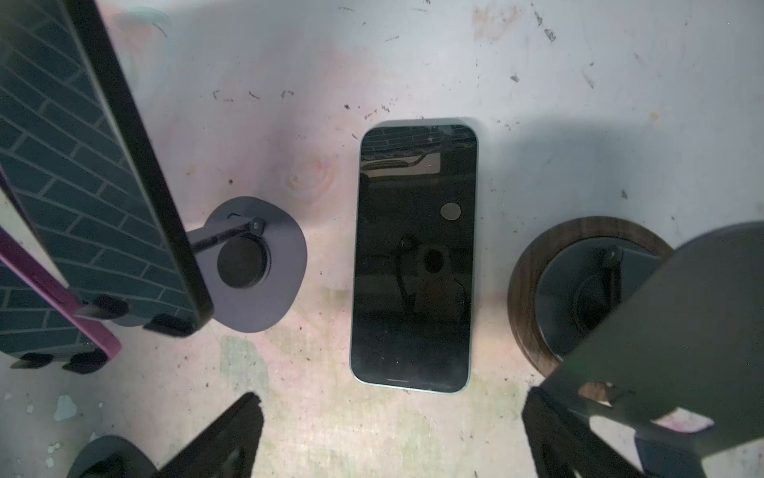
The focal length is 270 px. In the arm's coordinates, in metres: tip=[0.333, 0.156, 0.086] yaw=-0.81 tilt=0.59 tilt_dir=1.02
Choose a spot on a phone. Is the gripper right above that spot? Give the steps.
Phone: at (413, 256)
Going straight down, the gripper lands at: (404, 353)
Offset right in the picture ~ 0.005 m
Offset up in the picture ~ 0.053 m
Picture right, in the arm's axes = (cos(yaw), sin(yaw)) = (cos(-0.81), sin(-0.81)) = (0.689, -0.724)
Picture up, in the arm's axes = (-sin(yaw), cos(yaw)) = (0.724, 0.689)
Move = offset right * picture right + offset up * picture up = 0.005 * (0.689, -0.724) + 0.053 * (0.724, 0.689) = (0.042, 0.033) m
New position = tip + move = (0.333, 0.156) + (0.042, 0.033) = (0.375, 0.189) m
Length of the move = sqrt(0.042**2 + 0.033**2) = 0.053 m
Lined up (within 0.02 m)? 0.053 >= 0.02, so no
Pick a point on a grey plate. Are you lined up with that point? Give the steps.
Grey plate: at (681, 331)
Going straight down, the gripper lands at: (404, 353)
Offset right in the picture ~ 0.090 m
Offset up in the picture ~ 0.026 m
Picture right, in the arm's axes = (cos(yaw), sin(yaw)) = (cos(-0.81), sin(-0.81)) = (0.689, -0.724)
Picture up, in the arm's axes = (-sin(yaw), cos(yaw)) = (0.724, 0.689)
Move = offset right * picture right + offset up * picture up = 0.090 * (0.689, -0.724) + 0.026 * (0.724, 0.689) = (0.081, -0.047) m
New position = tip + move = (0.333, 0.156) + (0.081, -0.047) = (0.414, 0.109) m
Length of the move = sqrt(0.081**2 + (-0.047)**2) = 0.094 m
Lined up (within 0.02 m)? 0.094 >= 0.02, so no
